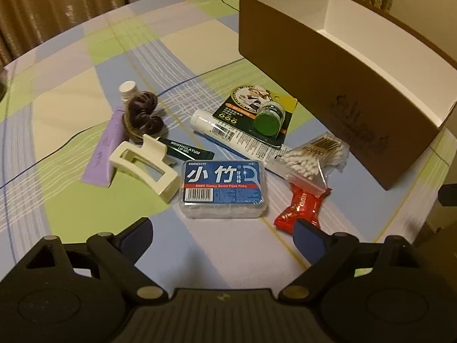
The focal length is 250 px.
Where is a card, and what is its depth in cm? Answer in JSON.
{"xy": [266, 114], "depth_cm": 28.0}
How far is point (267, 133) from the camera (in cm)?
29.2
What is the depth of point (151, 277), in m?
0.218
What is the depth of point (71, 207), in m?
0.259
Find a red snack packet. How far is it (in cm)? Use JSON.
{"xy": [302, 208], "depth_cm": 23.0}
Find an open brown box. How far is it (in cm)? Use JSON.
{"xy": [298, 57], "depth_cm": 30.1}
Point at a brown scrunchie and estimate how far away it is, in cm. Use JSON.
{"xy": [143, 112], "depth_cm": 28.4}
